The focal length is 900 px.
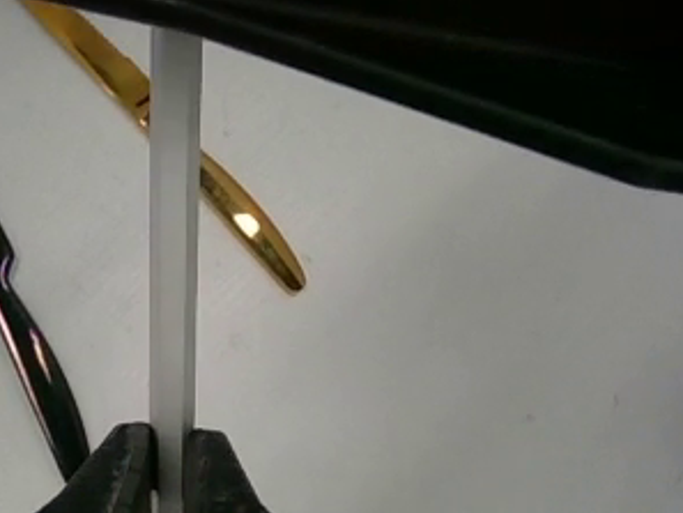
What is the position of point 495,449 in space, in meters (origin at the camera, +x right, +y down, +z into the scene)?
(0.071, 0.090, 0.427)

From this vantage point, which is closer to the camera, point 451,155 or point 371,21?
point 371,21

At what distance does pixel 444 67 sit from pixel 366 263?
340mm

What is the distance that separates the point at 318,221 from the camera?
16.77 inches

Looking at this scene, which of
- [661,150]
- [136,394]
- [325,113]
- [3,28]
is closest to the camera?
[661,150]

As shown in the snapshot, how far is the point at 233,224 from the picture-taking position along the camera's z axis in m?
0.406

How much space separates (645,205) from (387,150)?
0.486ft

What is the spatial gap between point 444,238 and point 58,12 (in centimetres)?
20.9

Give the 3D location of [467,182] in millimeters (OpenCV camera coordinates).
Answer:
(61, -35, 464)

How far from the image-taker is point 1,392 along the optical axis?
346 millimetres

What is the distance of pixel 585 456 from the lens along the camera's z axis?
445 millimetres

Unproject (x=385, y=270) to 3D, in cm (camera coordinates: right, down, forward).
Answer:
(1.9, 0.7, 43.2)

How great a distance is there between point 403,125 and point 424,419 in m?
0.145

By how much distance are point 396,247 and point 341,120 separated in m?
0.067

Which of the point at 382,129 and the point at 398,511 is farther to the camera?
the point at 382,129

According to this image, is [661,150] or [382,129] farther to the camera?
[382,129]

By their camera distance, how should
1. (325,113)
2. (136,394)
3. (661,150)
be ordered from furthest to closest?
(325,113)
(136,394)
(661,150)

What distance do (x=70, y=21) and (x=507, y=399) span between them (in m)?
0.267

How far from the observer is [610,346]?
46.9 centimetres

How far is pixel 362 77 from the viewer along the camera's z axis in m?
0.091

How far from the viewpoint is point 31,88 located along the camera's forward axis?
390mm

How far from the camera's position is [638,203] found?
19.78 inches

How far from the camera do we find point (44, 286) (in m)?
0.366
